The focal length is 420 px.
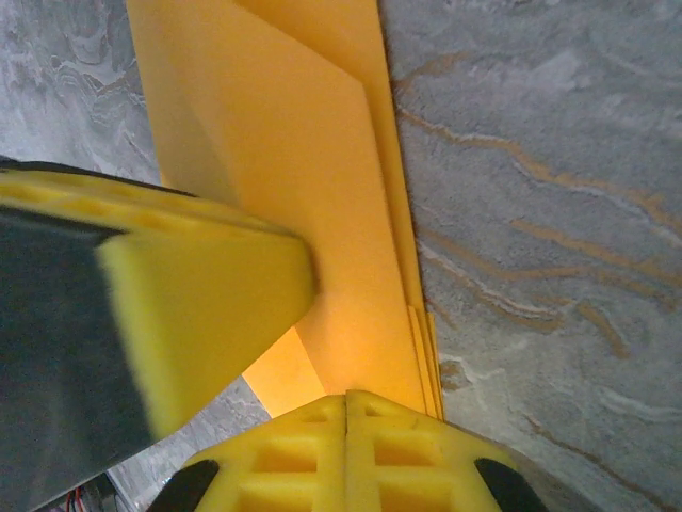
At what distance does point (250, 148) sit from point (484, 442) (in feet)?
0.253

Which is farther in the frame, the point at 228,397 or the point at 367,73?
the point at 228,397

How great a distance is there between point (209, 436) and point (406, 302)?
0.401ft

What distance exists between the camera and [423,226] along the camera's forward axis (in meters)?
0.073

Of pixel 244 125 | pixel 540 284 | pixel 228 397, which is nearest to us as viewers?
pixel 540 284

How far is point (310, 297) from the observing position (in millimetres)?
89

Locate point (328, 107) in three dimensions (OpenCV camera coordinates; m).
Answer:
(-0.003, -0.028, 0.077)

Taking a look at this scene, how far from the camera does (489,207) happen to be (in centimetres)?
6.3

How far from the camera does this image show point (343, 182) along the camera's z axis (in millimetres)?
78

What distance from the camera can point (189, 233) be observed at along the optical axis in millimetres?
71

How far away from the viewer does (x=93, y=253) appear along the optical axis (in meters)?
0.060

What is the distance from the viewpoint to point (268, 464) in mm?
72

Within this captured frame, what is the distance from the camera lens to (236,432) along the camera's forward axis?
14.3 centimetres

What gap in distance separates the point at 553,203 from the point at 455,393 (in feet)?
0.124

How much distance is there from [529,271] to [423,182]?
2.2cm

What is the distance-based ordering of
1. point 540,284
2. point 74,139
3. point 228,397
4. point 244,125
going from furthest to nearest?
point 74,139 > point 228,397 > point 244,125 > point 540,284

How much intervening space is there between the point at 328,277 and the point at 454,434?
0.124 ft

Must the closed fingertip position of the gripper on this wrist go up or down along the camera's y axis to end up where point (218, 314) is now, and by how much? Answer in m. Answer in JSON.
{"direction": "up", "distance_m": 0.025}

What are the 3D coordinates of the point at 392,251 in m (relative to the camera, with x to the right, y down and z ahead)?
(0.009, -0.001, 0.074)

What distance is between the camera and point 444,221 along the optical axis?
69 millimetres

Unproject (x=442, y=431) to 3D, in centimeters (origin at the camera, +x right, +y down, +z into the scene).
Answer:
(1.7, 3.0, 7.2)

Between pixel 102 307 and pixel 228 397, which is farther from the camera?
pixel 228 397

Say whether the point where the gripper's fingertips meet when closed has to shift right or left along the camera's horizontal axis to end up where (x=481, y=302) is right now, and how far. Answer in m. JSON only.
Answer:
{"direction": "right", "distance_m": 0.022}

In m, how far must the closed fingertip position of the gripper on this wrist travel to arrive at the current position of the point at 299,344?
0.020

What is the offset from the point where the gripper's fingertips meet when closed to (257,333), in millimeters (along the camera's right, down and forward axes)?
(-17, -21, -14)

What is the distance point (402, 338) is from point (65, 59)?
0.202 m

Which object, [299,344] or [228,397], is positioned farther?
[228,397]
